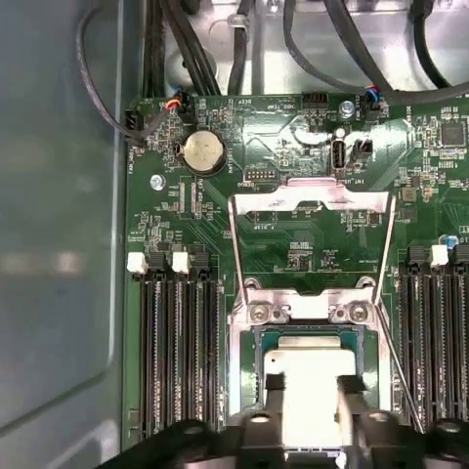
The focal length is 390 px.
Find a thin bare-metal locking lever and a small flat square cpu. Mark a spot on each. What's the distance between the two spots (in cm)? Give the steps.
Thin bare-metal locking lever: at (393, 352), depth ≈ 18.0 cm
Small flat square cpu: at (312, 367), depth ≈ 17.5 cm
Gap in the image plane ≈ 3.9 cm
Depth gap = 18.0 - 17.5 = 0.5 cm
Distance = sqrt(gap in the image plane^2 + depth gap^2) = sqrt(3.9^2 + 0.5^2) = 3.9 cm
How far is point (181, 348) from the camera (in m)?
0.18
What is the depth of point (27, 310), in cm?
12.6
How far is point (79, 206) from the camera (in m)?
0.16
